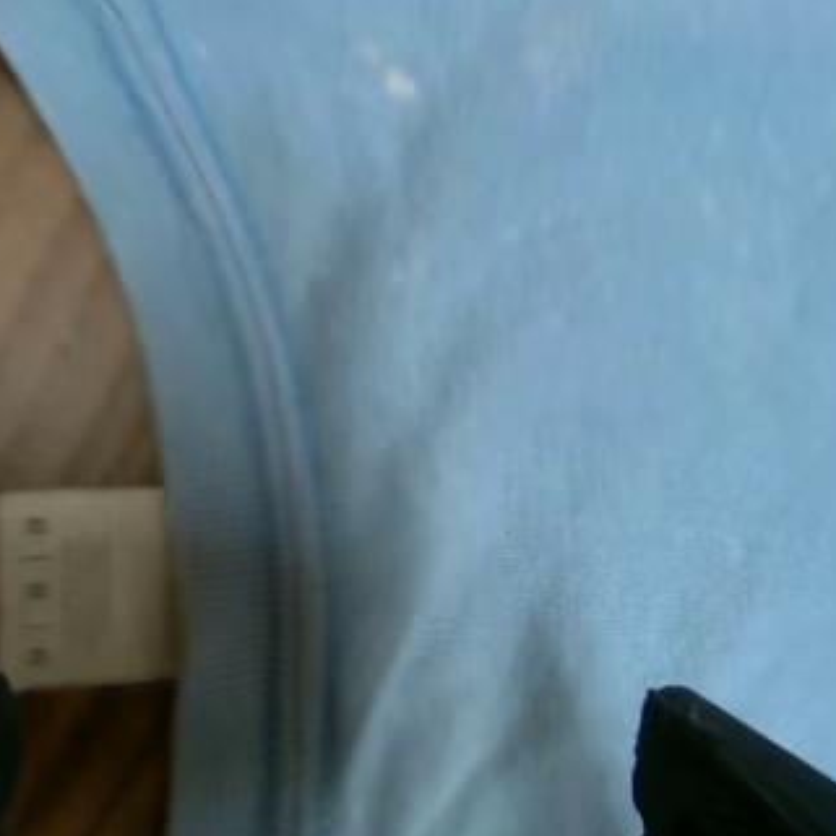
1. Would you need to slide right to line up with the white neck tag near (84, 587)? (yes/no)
no
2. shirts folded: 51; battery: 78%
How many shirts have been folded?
51 shirts have been folded.
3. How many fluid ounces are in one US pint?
There are 16 US fluid ounces in one US pint.
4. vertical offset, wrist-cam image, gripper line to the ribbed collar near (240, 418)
16mm up
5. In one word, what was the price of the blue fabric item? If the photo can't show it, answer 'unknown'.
Unknown
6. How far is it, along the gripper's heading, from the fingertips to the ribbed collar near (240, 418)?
44mm
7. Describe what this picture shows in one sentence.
A close-up, slightly blurry view shows a light blue garment with a curved ribbed edge and a pale tag lying on a brown wood-like surface, with dark gripper tips at the edges of the frame.
